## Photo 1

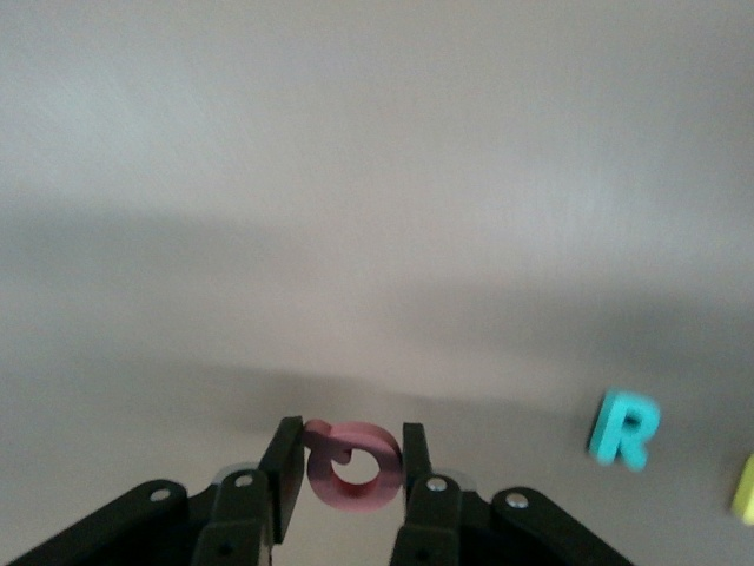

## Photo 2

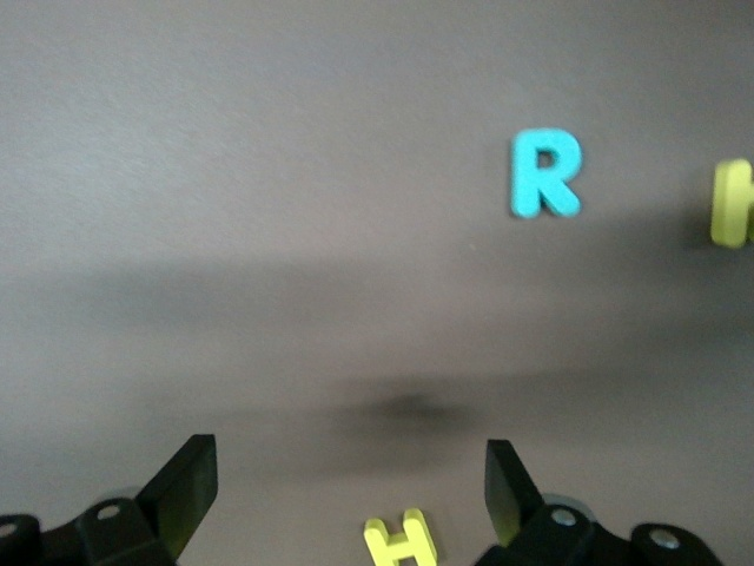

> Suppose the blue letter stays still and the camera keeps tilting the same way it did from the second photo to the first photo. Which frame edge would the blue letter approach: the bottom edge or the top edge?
the bottom edge
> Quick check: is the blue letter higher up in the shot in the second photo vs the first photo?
yes
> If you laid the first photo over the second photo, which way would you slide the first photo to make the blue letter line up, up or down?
up
